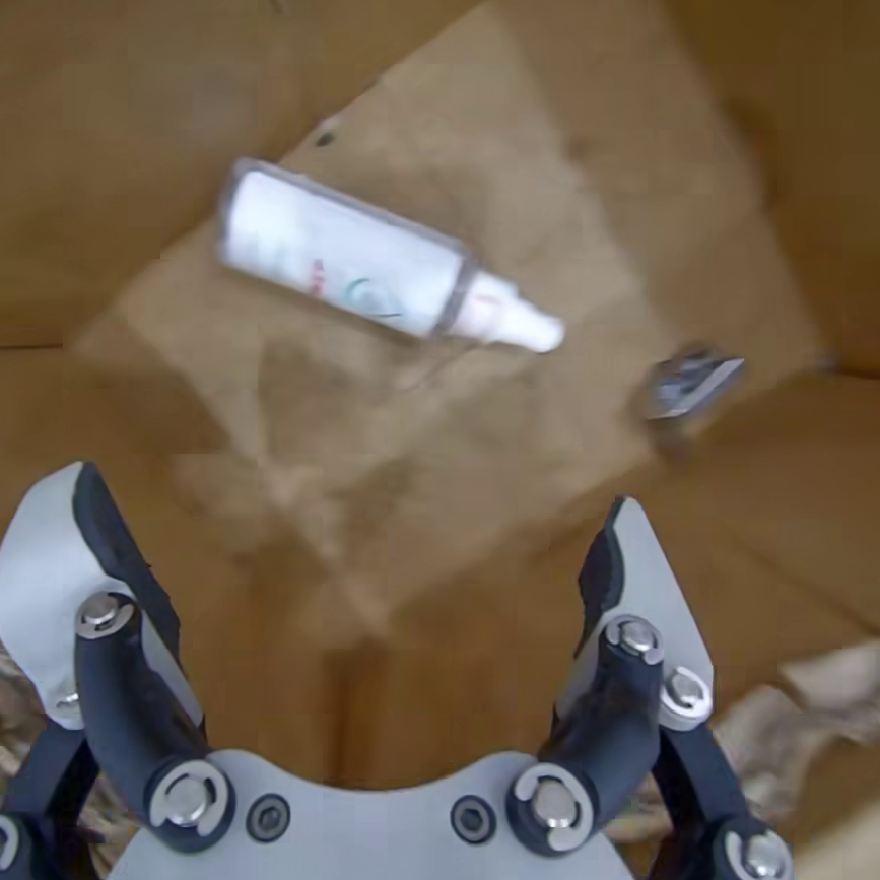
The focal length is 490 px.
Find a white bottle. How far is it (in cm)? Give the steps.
Pixel: (357, 258)
Edge pixels: (221, 204), (564, 335)
Apparent span = √((564 - 221)² + (335 - 204)²) = 367 px
True span ≈ 14.3 cm
Depth = focal length · true span / apparent span = 490 · 14.3 / 367 = 19.1 cm
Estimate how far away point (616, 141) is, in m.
0.195
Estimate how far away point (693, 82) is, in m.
0.187
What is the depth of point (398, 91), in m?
0.192
